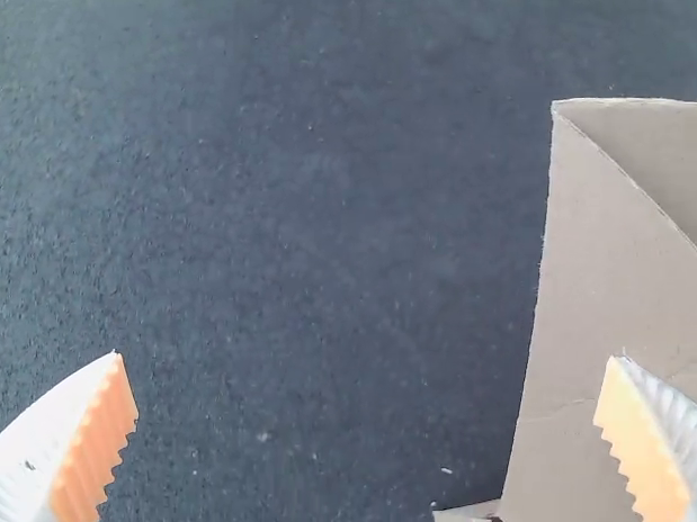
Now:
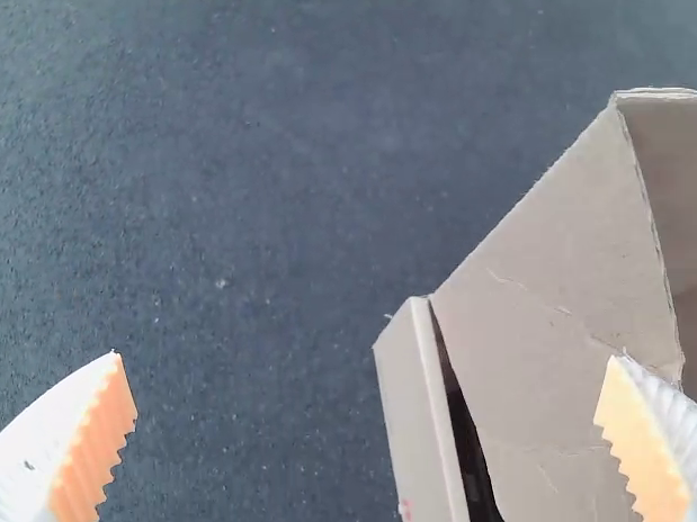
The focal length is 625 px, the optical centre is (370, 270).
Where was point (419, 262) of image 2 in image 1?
[479, 409]
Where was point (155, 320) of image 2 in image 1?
[192, 475]
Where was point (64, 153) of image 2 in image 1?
[81, 278]
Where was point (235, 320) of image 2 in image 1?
[279, 478]
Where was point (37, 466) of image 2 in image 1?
on the gripper
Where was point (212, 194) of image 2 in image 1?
[248, 334]
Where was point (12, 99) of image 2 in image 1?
[21, 207]
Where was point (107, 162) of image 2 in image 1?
[129, 292]
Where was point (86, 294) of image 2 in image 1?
hidden
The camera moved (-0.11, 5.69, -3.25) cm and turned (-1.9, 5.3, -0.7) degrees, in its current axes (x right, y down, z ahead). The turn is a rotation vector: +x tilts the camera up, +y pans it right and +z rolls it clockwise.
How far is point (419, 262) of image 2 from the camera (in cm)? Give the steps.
Same point in image 1: (479, 409)
Lens distortion: small
With the camera's turn undone = (479, 409) rotated by (1.9, -5.3, 0.7) degrees = (418, 387)
Parallax in y = 387 − 262 = 125 px
Pixels from centre = 387 − 270 = 117 px
Depth = (focal length × move down − pixels from centre × move ahead) / parallax = (625 × 5.69 − 117 × (-3.25)) / 125 = (3556.25 − (-380.25)) / 125 = 3936.5 / 125 = 31.5 cm
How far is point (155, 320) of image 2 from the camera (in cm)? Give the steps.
Same point in image 1: (192, 475)
Lens distortion: too large to triangulate
Depth ≈ 27.5 cm
